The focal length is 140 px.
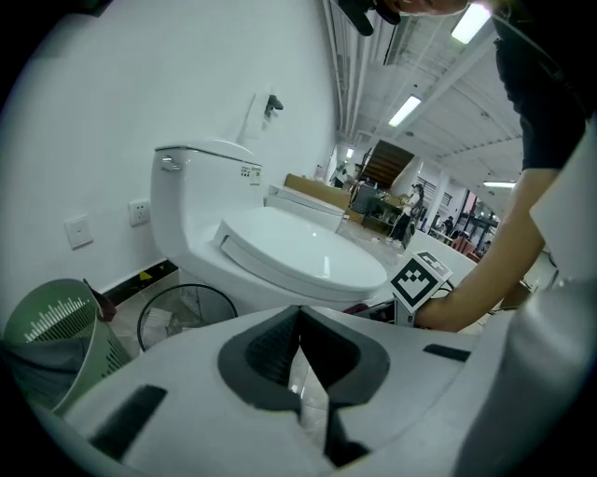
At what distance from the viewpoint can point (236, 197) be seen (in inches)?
18.31

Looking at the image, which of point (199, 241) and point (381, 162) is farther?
point (381, 162)

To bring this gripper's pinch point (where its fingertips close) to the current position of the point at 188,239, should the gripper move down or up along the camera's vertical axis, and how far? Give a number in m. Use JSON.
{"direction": "up", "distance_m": 0.048}

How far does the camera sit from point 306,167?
2234mm

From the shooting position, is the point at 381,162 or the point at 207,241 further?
the point at 381,162

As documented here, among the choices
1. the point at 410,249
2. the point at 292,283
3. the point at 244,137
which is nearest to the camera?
the point at 292,283

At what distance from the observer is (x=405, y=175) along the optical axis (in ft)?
11.478

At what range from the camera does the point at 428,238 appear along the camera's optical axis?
1225mm

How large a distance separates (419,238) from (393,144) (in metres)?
3.425

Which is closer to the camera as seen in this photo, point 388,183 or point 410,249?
point 410,249

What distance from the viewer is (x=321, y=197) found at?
1580mm

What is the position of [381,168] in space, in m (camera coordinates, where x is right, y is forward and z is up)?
(2.653, 3.857, 2.234)

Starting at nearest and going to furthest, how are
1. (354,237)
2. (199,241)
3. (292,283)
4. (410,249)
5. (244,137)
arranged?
(292,283) → (199,241) → (244,137) → (410,249) → (354,237)

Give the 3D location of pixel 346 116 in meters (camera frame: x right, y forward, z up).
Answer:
(1.147, 2.628, 2.871)

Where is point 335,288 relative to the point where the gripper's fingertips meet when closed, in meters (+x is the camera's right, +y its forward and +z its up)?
(0.062, 0.141, -0.042)

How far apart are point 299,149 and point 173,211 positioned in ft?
5.987

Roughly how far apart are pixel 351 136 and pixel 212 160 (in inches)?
183.67

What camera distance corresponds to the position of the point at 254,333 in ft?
0.216

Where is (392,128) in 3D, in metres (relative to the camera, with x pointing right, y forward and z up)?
(2.238, 2.464, 2.616)

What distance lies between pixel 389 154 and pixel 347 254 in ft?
15.696

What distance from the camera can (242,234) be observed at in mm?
277

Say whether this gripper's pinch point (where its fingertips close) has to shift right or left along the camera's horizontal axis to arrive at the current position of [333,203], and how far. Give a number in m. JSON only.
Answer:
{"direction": "right", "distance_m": 0.399}

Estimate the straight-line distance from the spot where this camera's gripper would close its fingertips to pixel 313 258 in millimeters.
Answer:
184

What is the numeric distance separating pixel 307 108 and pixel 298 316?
2034 mm

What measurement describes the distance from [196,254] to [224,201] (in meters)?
0.203

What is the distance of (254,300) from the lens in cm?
28.9

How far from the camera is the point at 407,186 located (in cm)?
340.1
